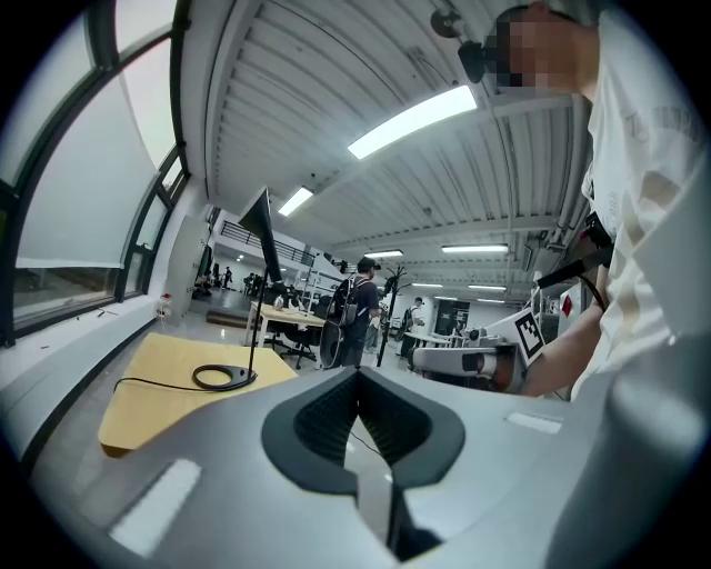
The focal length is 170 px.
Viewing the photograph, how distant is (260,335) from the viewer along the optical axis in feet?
5.977

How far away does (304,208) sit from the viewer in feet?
10.792

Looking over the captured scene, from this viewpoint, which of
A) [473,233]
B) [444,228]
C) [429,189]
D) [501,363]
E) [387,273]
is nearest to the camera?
[501,363]

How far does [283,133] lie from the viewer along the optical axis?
1581 mm

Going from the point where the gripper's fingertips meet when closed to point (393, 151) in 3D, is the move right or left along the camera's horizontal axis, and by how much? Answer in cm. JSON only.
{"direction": "right", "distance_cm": 42.3}

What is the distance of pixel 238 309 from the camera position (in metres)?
3.671

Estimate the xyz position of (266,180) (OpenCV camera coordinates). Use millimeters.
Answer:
(-1616, -1888, 2581)

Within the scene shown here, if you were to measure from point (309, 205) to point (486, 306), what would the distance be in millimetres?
5999

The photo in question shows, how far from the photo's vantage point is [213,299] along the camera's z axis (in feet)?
12.253

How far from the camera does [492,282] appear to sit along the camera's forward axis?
4.223 m

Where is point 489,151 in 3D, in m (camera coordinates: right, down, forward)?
(1.447, -1.423, 1.230)

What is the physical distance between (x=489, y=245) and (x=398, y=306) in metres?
3.428

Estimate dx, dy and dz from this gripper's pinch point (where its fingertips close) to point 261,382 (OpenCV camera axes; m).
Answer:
(-0.336, 0.297, 0.389)

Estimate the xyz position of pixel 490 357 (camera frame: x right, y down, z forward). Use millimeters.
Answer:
(168, 91, 165)

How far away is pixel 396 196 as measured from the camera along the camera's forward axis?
2.485 metres

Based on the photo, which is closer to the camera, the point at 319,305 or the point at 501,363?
the point at 501,363

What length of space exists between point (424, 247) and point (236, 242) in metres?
5.663

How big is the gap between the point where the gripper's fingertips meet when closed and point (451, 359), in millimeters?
131

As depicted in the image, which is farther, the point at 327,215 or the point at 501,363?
the point at 327,215

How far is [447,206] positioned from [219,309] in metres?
5.020

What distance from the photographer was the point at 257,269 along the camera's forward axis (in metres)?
5.284

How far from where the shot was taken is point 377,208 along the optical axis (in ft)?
9.678

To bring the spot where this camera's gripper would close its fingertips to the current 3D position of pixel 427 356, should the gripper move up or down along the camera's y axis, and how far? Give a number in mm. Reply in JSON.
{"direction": "down", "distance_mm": 36}

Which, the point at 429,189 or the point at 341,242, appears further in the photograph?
the point at 341,242

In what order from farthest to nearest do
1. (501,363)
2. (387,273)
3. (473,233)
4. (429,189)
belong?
(387,273) → (473,233) → (429,189) → (501,363)

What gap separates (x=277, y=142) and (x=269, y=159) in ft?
1.387

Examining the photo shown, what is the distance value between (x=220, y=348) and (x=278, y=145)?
8.157 ft
